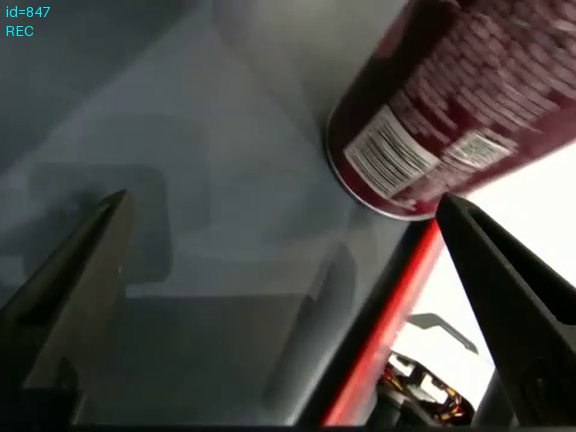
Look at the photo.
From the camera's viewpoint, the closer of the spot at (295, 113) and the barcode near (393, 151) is the barcode near (393, 151).
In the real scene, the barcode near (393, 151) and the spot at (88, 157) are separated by eleven centimetres, point to point.
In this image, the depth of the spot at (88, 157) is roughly fourteen centimetres.
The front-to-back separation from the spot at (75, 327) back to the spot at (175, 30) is nine centimetres.
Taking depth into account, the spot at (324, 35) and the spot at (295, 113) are five centimetres apart.
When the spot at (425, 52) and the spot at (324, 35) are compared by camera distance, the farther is the spot at (324, 35).
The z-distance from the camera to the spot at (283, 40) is eighteen centimetres.
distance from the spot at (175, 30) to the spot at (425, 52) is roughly eleven centimetres
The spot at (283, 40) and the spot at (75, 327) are fifteen centimetres apart.
